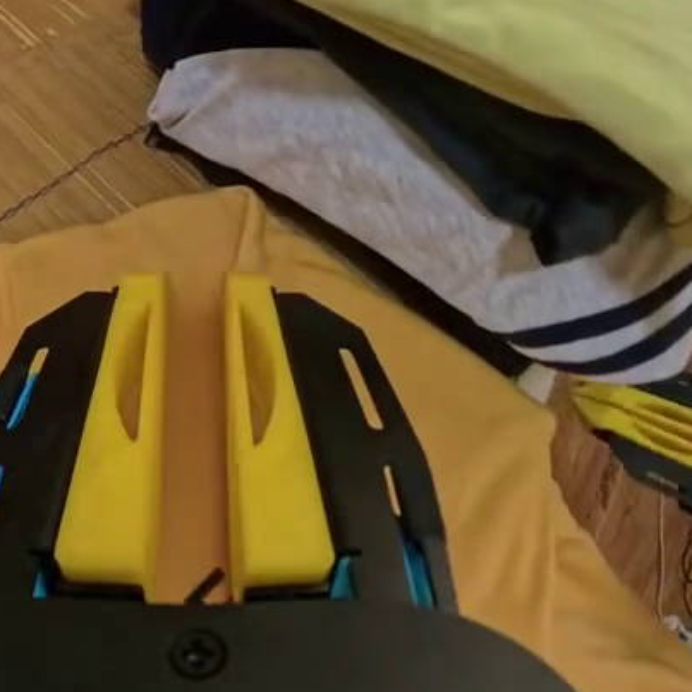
- Can you tell how far the point at (76, 476) is from the camera? Measure in centimeters.
- 6.8 centimetres
- Tell me the distance from the viewpoint to the point at (438, 383). Measure in centimeters.
- 24.2 centimetres
- Depth reading at the point at (242, 184)? Measure in centimeters.
- 24.6 centimetres
- What's nearer the camera in this picture, the point at (74, 248) or the point at (503, 515)?
- The point at (74, 248)
- depth of the point at (581, 577)
Measure in centimeters.
- 26.1 centimetres
- So how far away from us is the point at (569, 203) in this picture? Measure in centimeters.
- 16.8 centimetres
